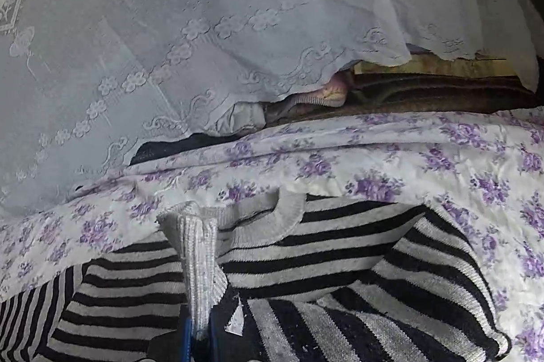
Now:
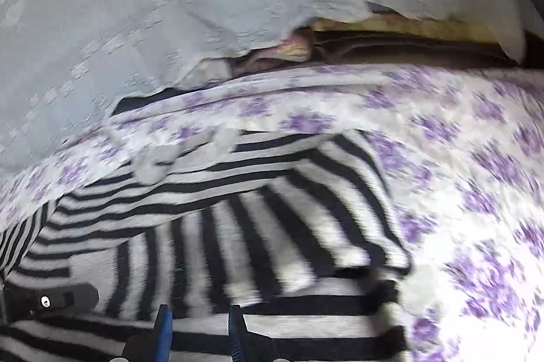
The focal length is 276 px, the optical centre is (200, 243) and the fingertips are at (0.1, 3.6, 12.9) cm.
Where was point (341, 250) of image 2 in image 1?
[469, 353]
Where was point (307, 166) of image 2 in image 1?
[410, 246]
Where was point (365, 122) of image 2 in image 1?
[432, 187]
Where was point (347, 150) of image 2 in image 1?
[445, 230]
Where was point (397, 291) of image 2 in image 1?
out of view
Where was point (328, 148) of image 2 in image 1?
[424, 226]
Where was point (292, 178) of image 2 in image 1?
[393, 260]
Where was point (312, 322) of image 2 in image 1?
out of view
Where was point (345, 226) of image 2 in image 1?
[468, 324]
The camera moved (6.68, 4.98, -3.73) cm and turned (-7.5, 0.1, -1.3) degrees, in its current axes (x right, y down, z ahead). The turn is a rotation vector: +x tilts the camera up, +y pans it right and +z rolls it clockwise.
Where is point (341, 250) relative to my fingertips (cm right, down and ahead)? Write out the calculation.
Same point in image 1: (469, 353)
Lens distortion: too large to triangulate
Depth by eye ≈ 13.2 cm
Right of the camera ≈ 7.4 cm
Down from the camera ≈ 0.3 cm
From the fingertips = (right, down, depth) − fingertips = (7.4, 0.3, 13.2) − (0.1, 3.6, 12.9) = (7.3, -3.3, 0.3) cm
Would the fingertips close on that exact spot? no
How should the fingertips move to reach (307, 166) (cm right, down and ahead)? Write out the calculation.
Same point in image 1: (410, 246)
Lens distortion: too large to triangulate
Depth by eye ≈ 21.7 cm
Right of the camera ≈ 9.2 cm
Down from the camera ≈ -6.7 cm
From the fingertips = (right, down, depth) − fingertips = (9.2, -6.7, 21.7) − (0.1, 3.6, 12.9) = (9.1, -10.3, 8.8) cm
Would the fingertips close on that exact spot? no
